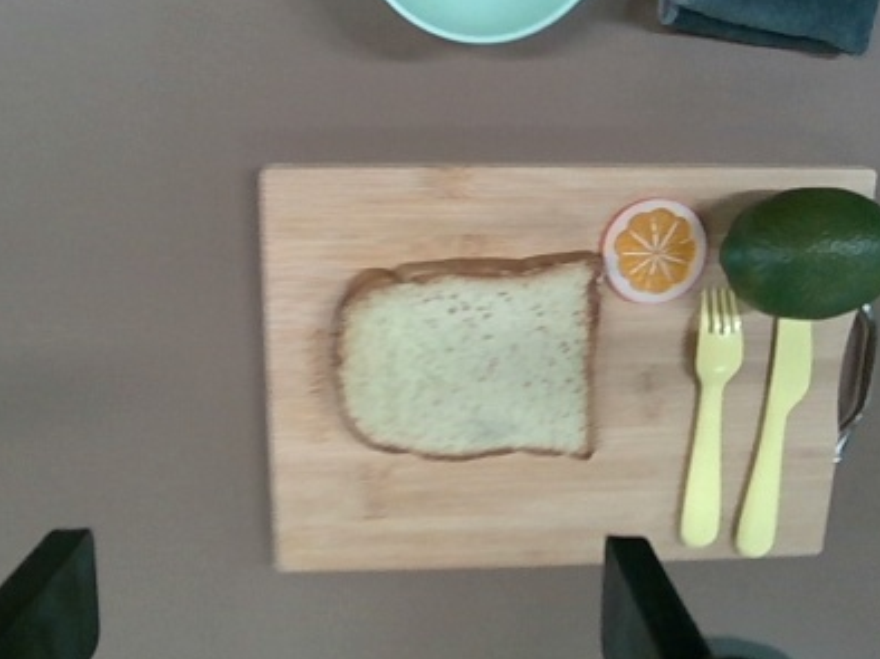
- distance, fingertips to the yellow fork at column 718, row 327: 35.7 centimetres
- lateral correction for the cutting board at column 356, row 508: left
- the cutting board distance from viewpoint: 49.8 centimetres
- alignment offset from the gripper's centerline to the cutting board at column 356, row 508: 2.0 centimetres to the left; 13.1 centimetres down
